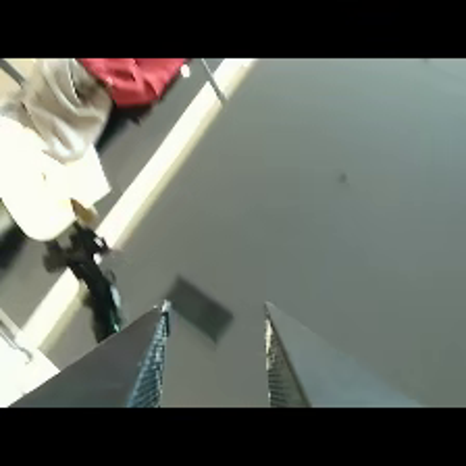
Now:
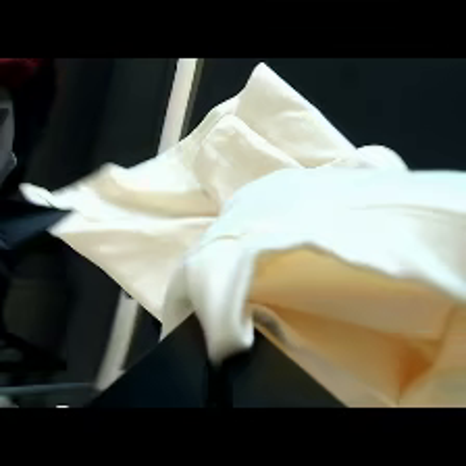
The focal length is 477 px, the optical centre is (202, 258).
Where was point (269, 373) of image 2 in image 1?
on the gripper
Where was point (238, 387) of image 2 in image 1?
on the gripper
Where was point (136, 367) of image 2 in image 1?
on the gripper
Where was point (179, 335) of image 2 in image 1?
on the gripper
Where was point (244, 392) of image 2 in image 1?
on the gripper
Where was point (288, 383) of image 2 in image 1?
on the gripper
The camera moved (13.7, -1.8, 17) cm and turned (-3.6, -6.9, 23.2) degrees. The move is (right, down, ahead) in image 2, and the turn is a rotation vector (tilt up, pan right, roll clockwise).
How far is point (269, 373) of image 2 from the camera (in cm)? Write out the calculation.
Match in image 1: it moves with the camera, so can't triangulate
Estimated depth ≈ 11.3 cm
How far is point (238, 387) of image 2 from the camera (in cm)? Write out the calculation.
Match in image 1: it moves with the camera, so can't triangulate
Estimated depth ≈ 10.9 cm
